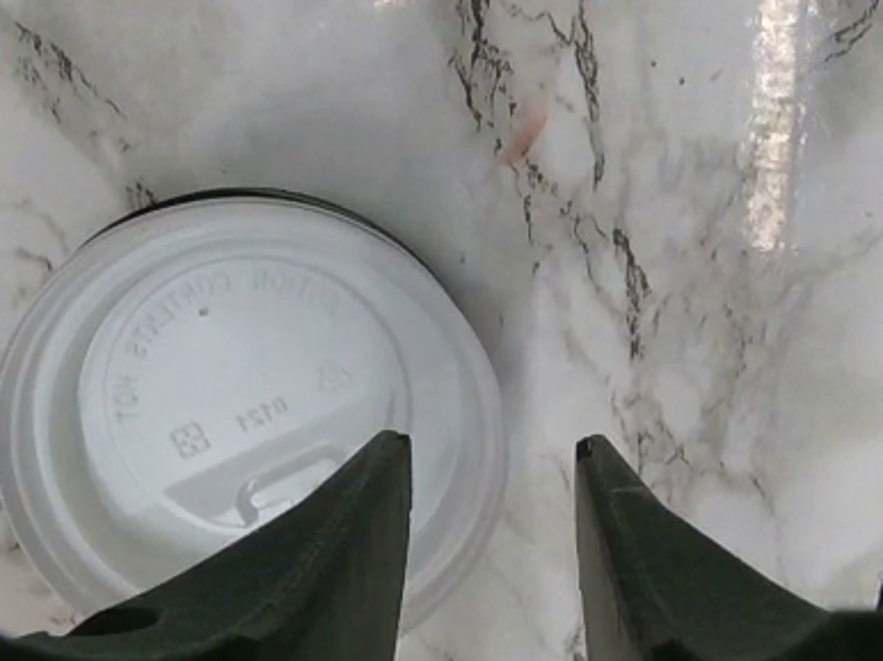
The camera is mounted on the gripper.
Q: Side of the round white plastic lid seen at (227, 344) with respect to the end effector: left or right?
A: left
Q: Question for the scene: gripper goes 2 centimetres ahead in its facing direction — is the round white plastic lid seen at (227, 344) still beyond it? Return a boolean.
A: true
